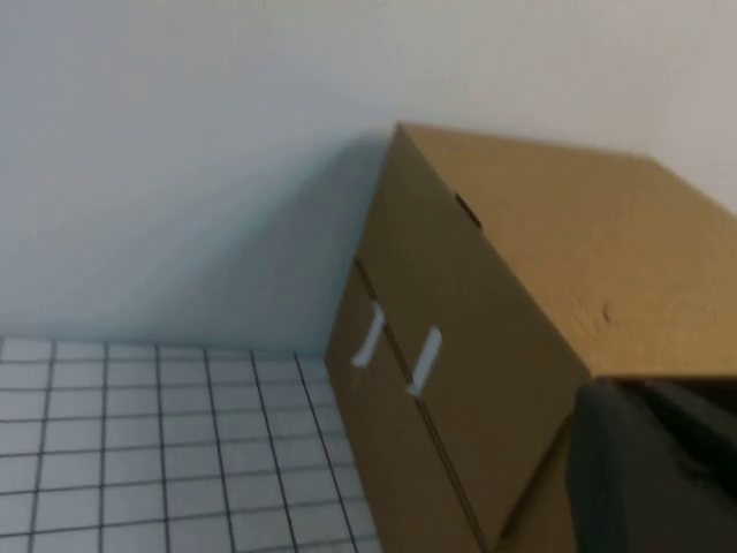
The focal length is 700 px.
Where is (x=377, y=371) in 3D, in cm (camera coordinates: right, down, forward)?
(0.5, 7.8, 61.4)

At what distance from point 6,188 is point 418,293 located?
0.356 meters

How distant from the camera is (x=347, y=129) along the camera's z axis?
0.625 metres

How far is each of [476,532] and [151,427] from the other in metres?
0.338

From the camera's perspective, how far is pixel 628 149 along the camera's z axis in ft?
2.296

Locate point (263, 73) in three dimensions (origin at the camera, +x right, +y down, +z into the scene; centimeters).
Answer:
(-8.9, -17.4, 58.2)

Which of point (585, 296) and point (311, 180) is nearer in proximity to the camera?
point (585, 296)

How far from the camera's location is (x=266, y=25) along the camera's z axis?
1.844 feet

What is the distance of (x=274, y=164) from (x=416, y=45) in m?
0.160

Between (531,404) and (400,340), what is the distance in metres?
0.195

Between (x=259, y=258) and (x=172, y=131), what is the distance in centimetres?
14.8

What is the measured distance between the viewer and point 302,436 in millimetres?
662

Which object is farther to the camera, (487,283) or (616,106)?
(616,106)

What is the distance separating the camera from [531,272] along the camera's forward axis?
1.440 feet

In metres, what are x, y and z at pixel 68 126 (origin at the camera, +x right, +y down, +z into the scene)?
(-0.245, -0.128, 0.573)

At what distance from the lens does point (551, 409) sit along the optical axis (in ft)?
1.216

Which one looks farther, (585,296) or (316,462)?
(316,462)

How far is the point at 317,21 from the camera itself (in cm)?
56.9

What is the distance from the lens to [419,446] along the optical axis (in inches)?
20.28

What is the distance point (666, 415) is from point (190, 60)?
537mm

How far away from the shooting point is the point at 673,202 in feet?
1.962
